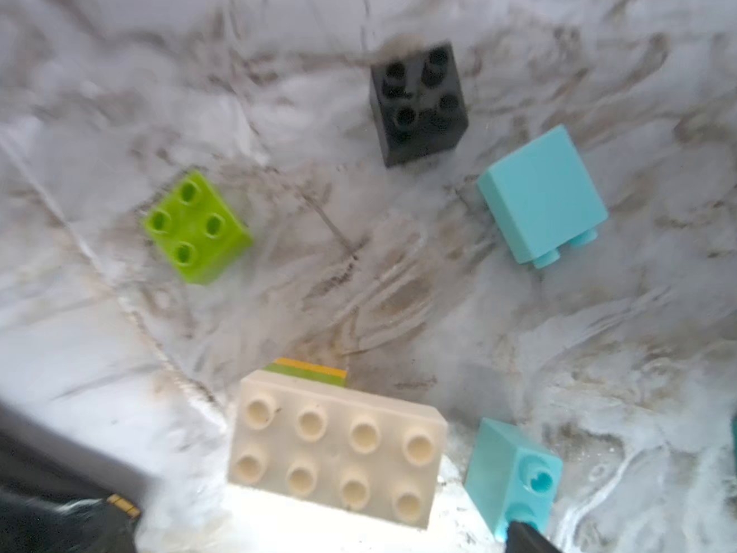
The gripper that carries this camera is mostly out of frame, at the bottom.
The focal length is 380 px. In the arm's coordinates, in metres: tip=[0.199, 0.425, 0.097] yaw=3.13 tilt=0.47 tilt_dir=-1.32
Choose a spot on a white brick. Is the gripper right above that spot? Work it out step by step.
White brick: at (333, 454)
Going straight down, the gripper lands at: (333, 509)
Error right in the picture ≈ 0.000 m
Error up in the picture ≈ 0.015 m
Picture right, in the arm's axes = (cos(yaw), sin(yaw)) = (cos(3.13), sin(3.13)) = (-1.000, 0.012)
Picture up, in the arm's axes = (-sin(yaw), cos(yaw)) = (-0.012, -1.000)
Move = error right × picture right + error up × picture up = 0.000 × (-1.000, 0.012) + 0.015 × (-0.012, -1.000) = (0.000, -0.015) m
New position = tip + move = (0.199, 0.425) + (0.000, -0.015) = (0.199, 0.410) m
Distance to move = √(0.000² + (-0.015)²) = 0.015 m
Lined up (within 0.02 m)? 0.015 < 0.02, so yes
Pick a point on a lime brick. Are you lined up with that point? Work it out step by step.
Lime brick: at (198, 226)
Going straight down, the gripper lands at: (333, 509)
Error right in the picture ≈ -0.059 m
Error up in the picture ≈ 0.088 m
Picture right, in the arm's axes = (cos(yaw), sin(yaw)) = (cos(3.13), sin(3.13)) = (-1.000, 0.012)
Picture up, in the arm's axes = (-sin(yaw), cos(yaw)) = (-0.012, -1.000)
Move = error right × picture right + error up × picture up = -0.059 × (-1.000, 0.012) + 0.088 × (-0.012, -1.000) = (0.058, -0.089) m
New position = tip + move = (0.199, 0.425) + (0.058, -0.089) = (0.257, 0.336) m
Distance to move = √(0.058² + (-0.089)²) = 0.106 m
Lined up (within 0.02 m)? 0.106 ≥ 0.02, so no
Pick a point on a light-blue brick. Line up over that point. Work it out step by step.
Light-blue brick: at (511, 476)
Going straight down, the gripper lands at: (333, 509)
Error right in the picture ≈ 0.059 m
Error up in the picture ≈ 0.004 m
Picture right, in the arm's axes = (cos(yaw), sin(yaw)) = (cos(3.13), sin(3.13)) = (-1.000, 0.012)
Picture up, in the arm's axes = (-sin(yaw), cos(yaw)) = (-0.012, -1.000)
Move = error right × picture right + error up × picture up = 0.059 × (-1.000, 0.012) + 0.004 × (-0.012, -1.000) = (-0.059, -0.003) m
New position = tip + move = (0.199, 0.425) + (-0.059, -0.003) = (0.140, 0.422) m
Distance to move = √((-0.059)² + (-0.003)²) = 0.059 m
Lined up already (within 0.02 m)? 0.059 ≥ 0.02, so no
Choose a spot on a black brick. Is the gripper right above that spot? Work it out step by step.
Black brick: at (418, 103)
Going straight down, the gripper lands at: (333, 509)
Error right in the picture ≈ 0.028 m
Error up in the picture ≈ 0.130 m
Picture right, in the arm's axes = (cos(yaw), sin(yaw)) = (cos(3.13), sin(3.13)) = (-1.000, 0.012)
Picture up, in the arm's axes = (-sin(yaw), cos(yaw)) = (-0.012, -1.000)
Move = error right × picture right + error up × picture up = 0.028 × (-1.000, 0.012) + 0.130 × (-0.012, -1.000) = (-0.030, -0.130) m
New position = tip + move = (0.199, 0.425) + (-0.030, -0.130) = (0.169, 0.295) m
Distance to move = √((-0.030)² + (-0.130)²) = 0.133 m
Lined up (within 0.02 m)? 0.133 ≥ 0.02, so no
